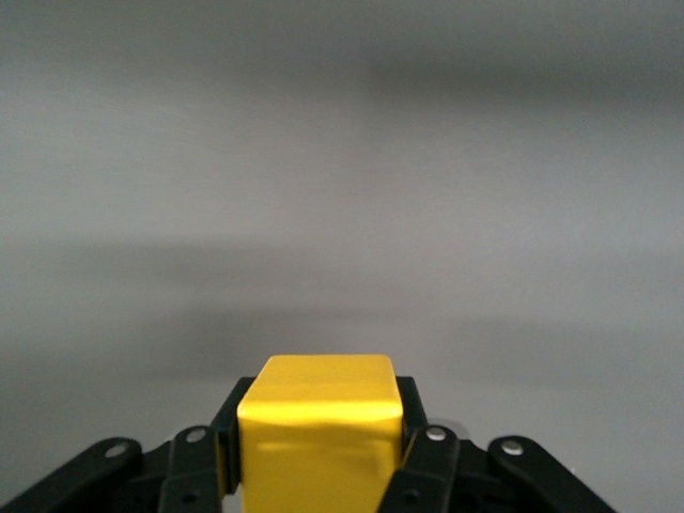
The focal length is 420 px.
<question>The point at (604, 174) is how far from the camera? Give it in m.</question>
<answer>0.311 metres.</answer>
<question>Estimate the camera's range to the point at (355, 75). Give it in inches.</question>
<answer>11.6 inches.</answer>
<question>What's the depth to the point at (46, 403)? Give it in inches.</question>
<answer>13.4 inches.</answer>
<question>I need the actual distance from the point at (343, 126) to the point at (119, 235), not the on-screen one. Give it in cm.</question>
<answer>18.9 centimetres.</answer>
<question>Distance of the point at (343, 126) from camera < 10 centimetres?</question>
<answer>No.</answer>
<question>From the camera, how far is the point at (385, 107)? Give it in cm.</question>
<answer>30.0 centimetres.</answer>
